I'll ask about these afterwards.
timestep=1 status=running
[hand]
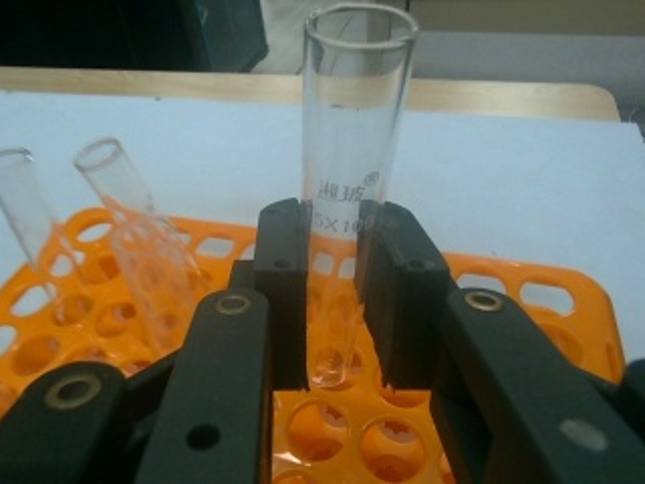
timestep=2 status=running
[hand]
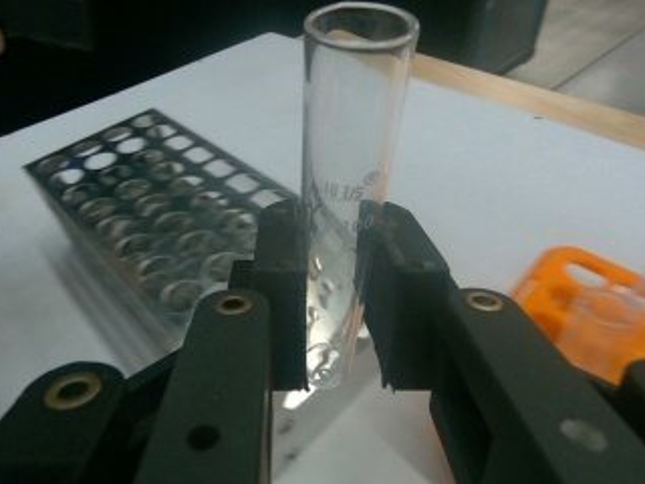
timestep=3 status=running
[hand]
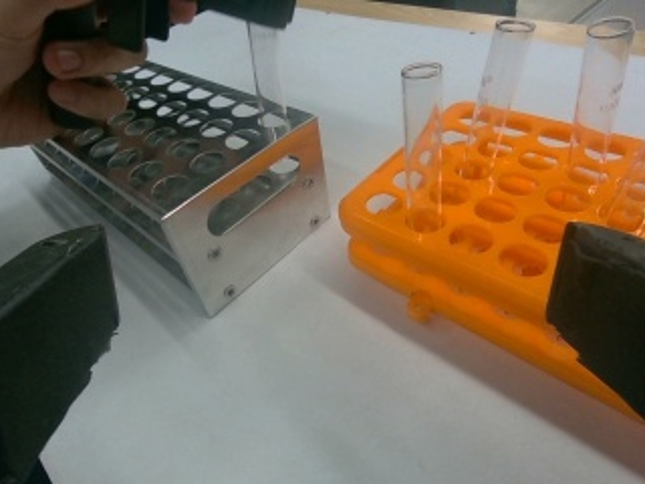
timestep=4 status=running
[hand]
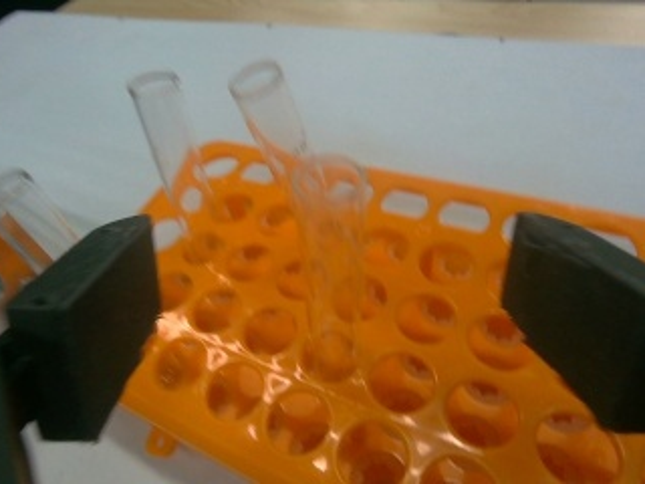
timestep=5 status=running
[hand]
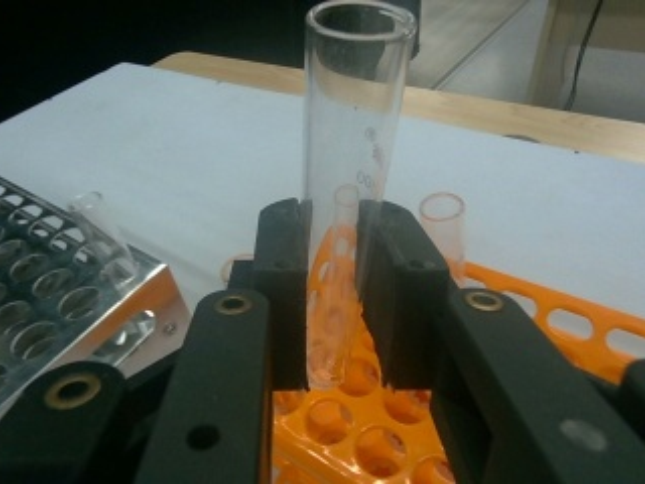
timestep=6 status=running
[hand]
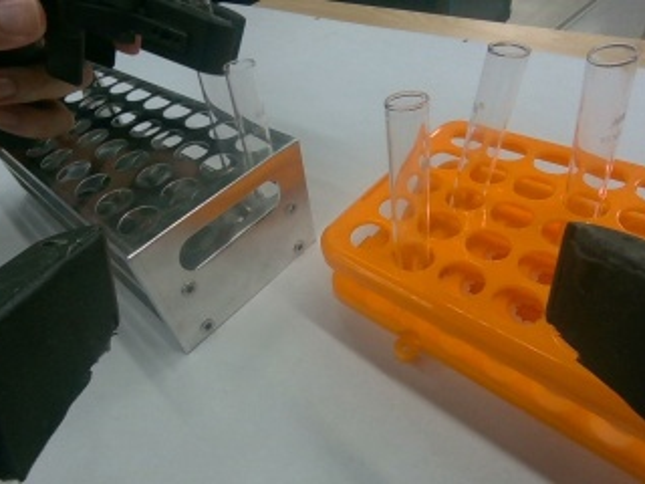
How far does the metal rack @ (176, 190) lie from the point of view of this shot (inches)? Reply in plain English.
Its depth is about 8.0 inches.
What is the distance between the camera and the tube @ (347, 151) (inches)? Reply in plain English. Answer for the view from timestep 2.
Its depth is about 2.8 inches.
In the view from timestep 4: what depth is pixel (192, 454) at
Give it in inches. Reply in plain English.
Depth: 6.7 inches.
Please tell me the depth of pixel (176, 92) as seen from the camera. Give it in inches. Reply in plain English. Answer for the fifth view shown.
Roughly 20.9 inches from the viewpoint.
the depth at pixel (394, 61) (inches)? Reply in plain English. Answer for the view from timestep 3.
The camera is 17.2 inches from pixel (394, 61).
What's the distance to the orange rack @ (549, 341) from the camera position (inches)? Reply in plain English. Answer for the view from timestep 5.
I'd estimate 2.6 inches.
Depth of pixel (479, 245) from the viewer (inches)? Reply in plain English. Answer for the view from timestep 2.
Around 12.3 inches.
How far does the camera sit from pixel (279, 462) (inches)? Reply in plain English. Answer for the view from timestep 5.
I'd estimate 7.3 inches.
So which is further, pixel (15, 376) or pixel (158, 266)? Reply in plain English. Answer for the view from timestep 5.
Pixel (158, 266) lies farther out.
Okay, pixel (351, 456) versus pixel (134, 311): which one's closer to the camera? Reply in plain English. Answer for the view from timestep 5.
The closer one is pixel (351, 456).
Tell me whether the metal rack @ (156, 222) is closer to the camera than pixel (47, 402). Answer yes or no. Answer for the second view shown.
No
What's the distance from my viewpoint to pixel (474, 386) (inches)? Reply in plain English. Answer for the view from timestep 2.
Maybe 2.5 inches.
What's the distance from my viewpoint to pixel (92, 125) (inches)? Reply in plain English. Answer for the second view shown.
The depth is 18.1 inches.
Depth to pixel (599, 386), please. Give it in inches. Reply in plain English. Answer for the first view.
It's about 2.7 inches away.
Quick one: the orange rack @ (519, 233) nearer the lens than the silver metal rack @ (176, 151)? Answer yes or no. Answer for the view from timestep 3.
Yes
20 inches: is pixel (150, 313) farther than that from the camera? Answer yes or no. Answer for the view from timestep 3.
No
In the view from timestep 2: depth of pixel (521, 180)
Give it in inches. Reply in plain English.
Its depth is about 14.3 inches.
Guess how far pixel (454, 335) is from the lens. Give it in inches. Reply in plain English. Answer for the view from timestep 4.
That's 5.2 inches.
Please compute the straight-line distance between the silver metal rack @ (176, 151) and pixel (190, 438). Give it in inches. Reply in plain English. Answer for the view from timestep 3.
Around 5.6 inches.
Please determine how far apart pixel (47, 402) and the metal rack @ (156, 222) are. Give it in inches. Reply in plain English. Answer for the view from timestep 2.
Roughly 7.4 inches.
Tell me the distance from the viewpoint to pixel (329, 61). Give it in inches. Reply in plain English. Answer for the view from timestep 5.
Its depth is about 2.6 inches.
